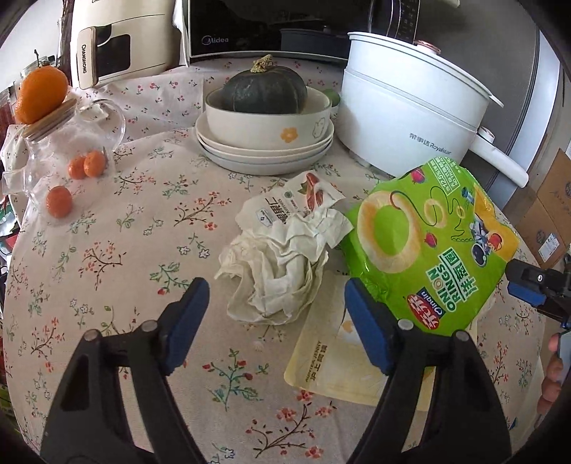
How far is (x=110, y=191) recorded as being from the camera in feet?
0.69

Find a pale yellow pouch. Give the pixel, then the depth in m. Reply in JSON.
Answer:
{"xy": [332, 361], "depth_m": 0.122}

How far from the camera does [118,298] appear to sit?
5.22 inches

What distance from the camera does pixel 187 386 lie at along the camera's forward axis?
10.2cm

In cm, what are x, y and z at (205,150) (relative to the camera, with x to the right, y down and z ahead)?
(-8.0, -8.3, 22.7)

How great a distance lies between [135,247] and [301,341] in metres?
0.16

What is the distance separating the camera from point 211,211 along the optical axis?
0.20 metres

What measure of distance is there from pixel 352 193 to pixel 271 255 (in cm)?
14.5

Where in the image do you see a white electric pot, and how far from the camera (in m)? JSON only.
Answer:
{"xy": [407, 121], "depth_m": 0.193}

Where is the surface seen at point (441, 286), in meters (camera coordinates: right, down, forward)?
(0.124, 0.047, 0.126)

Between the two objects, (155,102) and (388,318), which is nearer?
(388,318)

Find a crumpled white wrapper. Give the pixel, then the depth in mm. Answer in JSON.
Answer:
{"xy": [282, 264], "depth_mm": 124}

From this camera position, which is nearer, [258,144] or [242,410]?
[242,410]

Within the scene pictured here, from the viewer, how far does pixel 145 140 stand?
283mm

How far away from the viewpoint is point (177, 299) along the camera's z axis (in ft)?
0.47

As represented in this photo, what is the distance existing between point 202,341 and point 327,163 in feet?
0.78

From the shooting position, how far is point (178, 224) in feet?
0.62

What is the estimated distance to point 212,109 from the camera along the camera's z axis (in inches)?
7.66

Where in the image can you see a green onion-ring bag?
(428, 250)

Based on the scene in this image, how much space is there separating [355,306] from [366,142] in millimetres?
221
